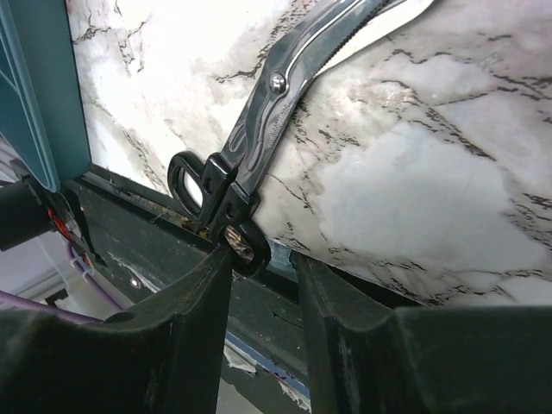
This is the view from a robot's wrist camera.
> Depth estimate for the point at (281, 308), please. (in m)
It's roughly 0.156 metres from the lens.
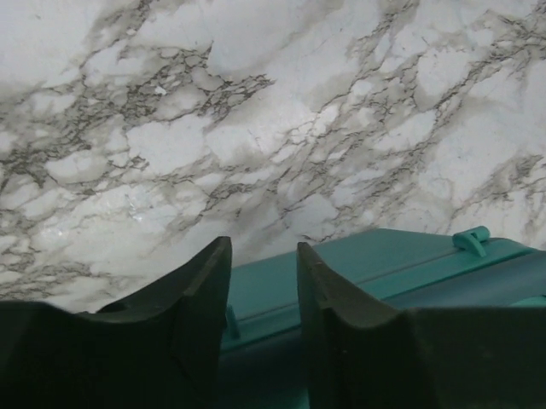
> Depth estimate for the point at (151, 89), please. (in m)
It's roughly 0.255 metres from the lens.
